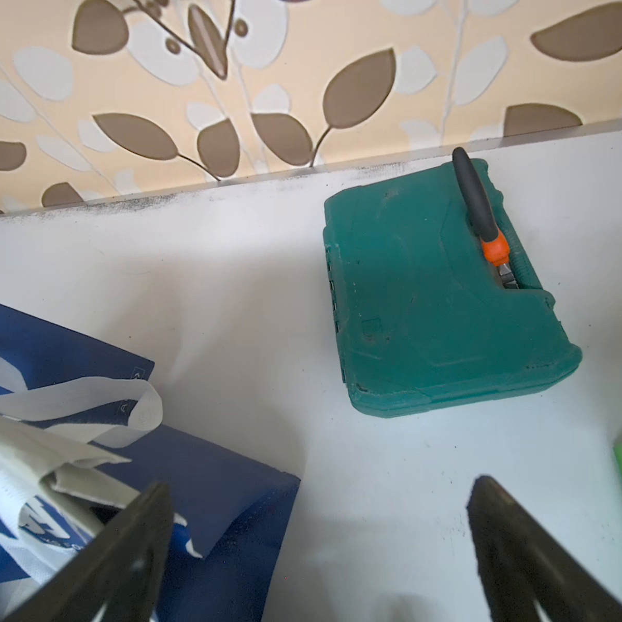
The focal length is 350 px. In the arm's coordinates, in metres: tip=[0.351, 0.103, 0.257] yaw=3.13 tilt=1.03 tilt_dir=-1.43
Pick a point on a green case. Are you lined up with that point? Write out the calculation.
Green case: pixel (444, 340)
Where the gripper would land if lowered vertically: (381, 524)
Offset right in the image ≈ 0.069 m
Offset up in the image ≈ 0.127 m
Image right, in the arm's axes = (cos(yaw), sin(yaw)) = (cos(3.13), sin(3.13)) = (-1.000, 0.012)
Image up, in the arm's axes = (-sin(yaw), cos(yaw)) = (-0.012, -1.000)
Move = offset right × image right + offset up × image up = 0.069 × (-1.000, 0.012) + 0.127 × (-0.012, -1.000) = (-0.071, -0.126) m
New position = tip + move = (0.351, 0.103) + (-0.071, -0.126) = (0.280, -0.023) m
Distance to move = √((-0.071)² + (-0.126)²) = 0.145 m
Lined up (within 0.02 m)? 0.145 ≥ 0.02, so no
